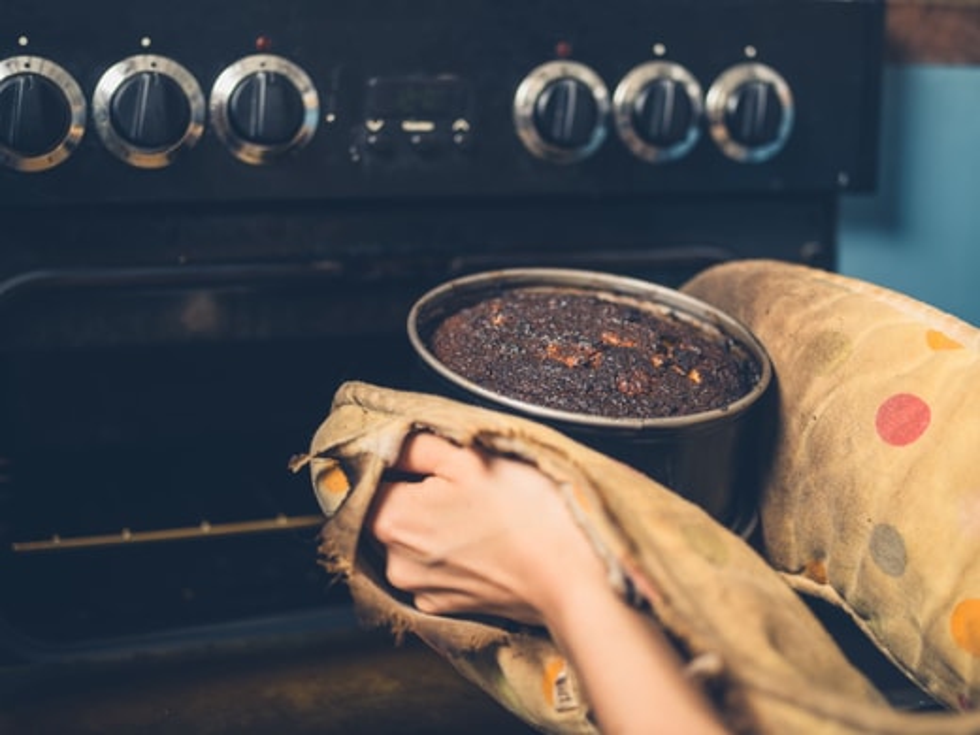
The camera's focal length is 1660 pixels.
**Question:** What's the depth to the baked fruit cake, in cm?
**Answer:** 93.7

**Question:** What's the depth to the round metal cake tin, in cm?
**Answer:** 86.2

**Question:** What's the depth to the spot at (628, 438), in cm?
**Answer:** 86.0

